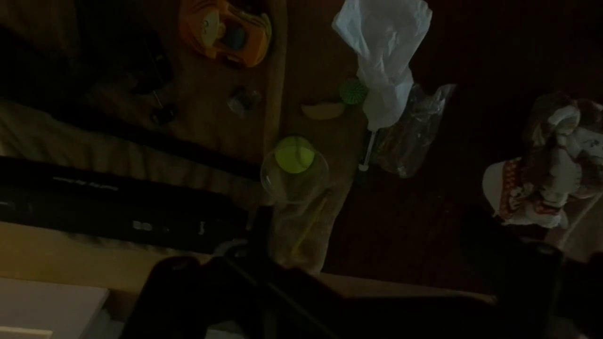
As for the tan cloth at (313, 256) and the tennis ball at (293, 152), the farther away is the tan cloth.
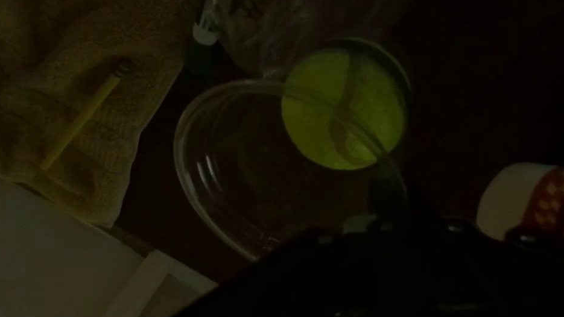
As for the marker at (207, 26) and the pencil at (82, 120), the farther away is the pencil.
